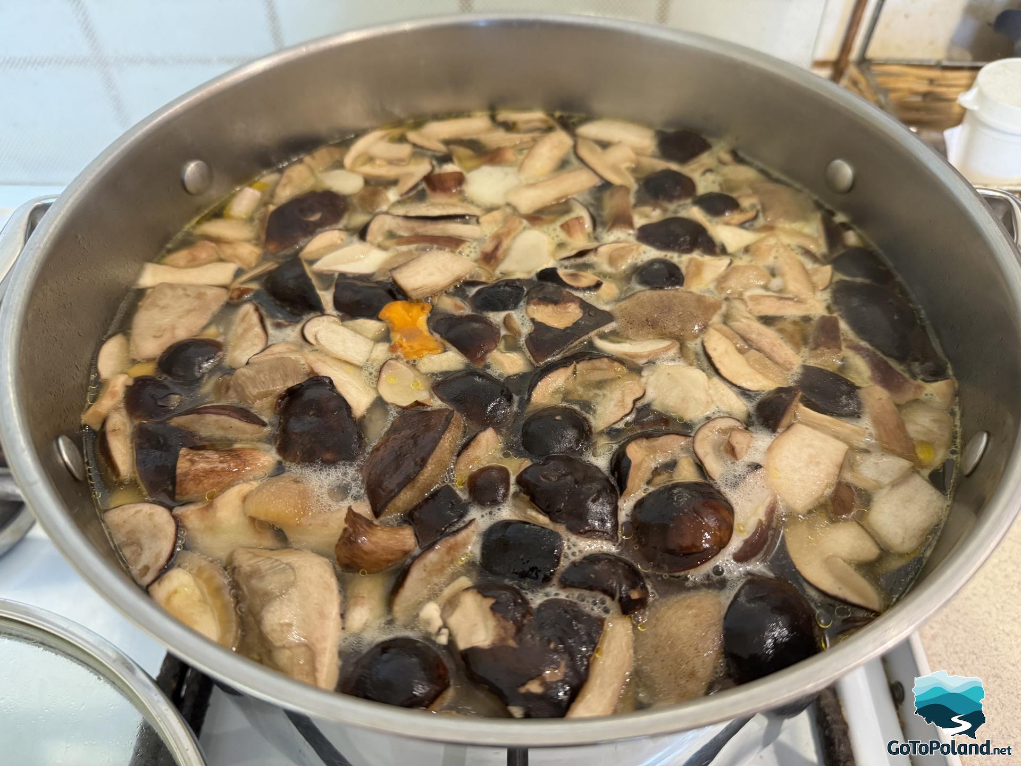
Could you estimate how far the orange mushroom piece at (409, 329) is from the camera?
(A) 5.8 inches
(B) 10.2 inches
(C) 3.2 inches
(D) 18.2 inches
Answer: (D)
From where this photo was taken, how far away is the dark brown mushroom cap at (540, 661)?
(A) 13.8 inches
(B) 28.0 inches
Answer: (A)
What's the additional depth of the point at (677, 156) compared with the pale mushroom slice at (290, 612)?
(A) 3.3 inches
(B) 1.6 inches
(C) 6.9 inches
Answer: (C)
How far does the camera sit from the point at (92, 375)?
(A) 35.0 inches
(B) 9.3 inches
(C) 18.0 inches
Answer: (C)
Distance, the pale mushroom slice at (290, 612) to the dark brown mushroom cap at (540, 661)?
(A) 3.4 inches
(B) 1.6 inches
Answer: (A)
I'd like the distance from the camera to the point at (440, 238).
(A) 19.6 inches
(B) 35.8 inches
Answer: (A)
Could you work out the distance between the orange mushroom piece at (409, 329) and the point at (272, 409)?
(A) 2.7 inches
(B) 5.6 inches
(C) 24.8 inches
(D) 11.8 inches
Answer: (A)
